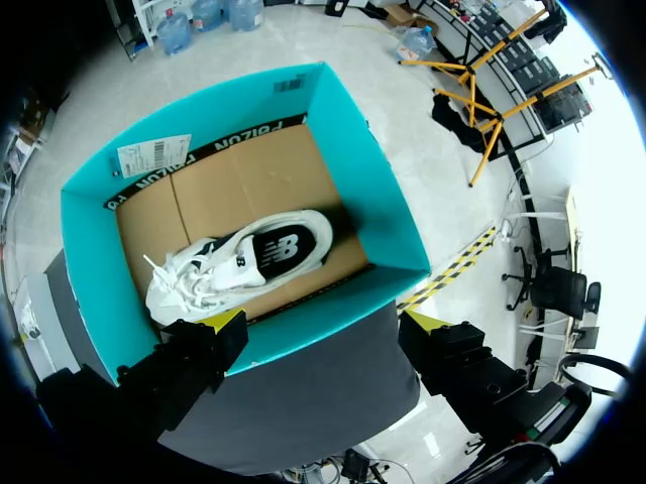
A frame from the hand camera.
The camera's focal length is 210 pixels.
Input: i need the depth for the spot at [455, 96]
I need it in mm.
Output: 1330 mm
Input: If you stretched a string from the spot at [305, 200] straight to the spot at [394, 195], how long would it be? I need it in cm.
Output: 15.9 cm
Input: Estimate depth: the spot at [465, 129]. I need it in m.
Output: 1.429 m
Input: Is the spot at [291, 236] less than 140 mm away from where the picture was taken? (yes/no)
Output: No
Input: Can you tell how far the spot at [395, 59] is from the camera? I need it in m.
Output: 1.426 m
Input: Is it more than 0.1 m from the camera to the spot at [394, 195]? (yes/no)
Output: Yes
